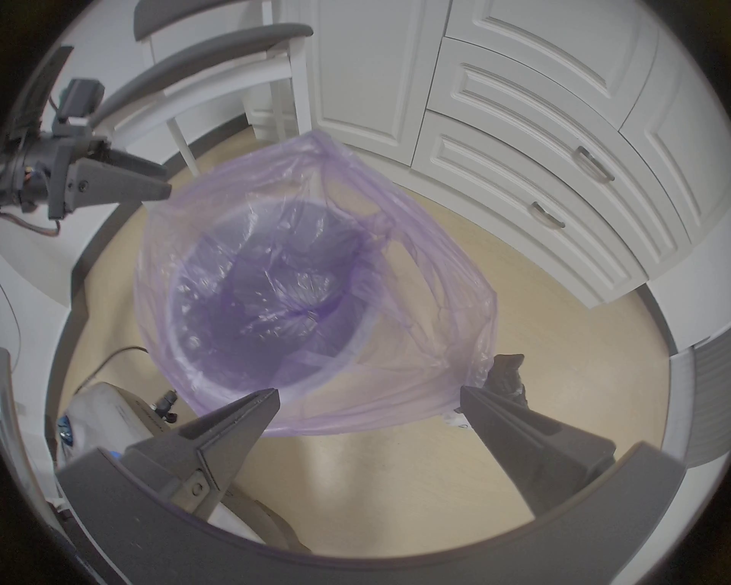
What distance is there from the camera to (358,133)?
1.656ft

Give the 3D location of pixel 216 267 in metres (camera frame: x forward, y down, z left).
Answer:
(0.189, -0.029, 0.167)

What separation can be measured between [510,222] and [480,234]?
3.83 inches

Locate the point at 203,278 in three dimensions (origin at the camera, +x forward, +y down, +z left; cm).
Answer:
(17.9, -1.6, 17.8)

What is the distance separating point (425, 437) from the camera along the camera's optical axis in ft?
1.049

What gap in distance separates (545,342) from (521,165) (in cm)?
45.5

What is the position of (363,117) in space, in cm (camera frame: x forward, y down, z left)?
(45.4, -50.5, 0.5)

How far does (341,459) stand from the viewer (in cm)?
29.5

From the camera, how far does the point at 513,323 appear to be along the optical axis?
42.8 cm

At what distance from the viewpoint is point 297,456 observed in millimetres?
289

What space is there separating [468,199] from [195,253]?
634 millimetres

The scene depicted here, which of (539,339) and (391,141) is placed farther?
(391,141)

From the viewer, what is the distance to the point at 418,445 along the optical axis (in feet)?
1.024

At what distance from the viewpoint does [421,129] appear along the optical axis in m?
0.408

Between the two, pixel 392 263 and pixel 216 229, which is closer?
pixel 216 229

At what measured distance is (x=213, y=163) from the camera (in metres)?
0.647

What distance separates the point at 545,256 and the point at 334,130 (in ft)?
2.563

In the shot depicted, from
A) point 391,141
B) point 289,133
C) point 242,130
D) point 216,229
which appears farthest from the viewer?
point 242,130

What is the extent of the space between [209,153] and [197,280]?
1036 mm

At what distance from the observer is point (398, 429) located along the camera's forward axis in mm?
324

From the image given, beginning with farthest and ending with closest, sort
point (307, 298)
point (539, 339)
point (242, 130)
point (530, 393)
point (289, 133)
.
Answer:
1. point (242, 130)
2. point (289, 133)
3. point (539, 339)
4. point (530, 393)
5. point (307, 298)

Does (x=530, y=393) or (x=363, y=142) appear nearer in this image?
(x=530, y=393)

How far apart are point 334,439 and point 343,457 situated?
4.0 centimetres
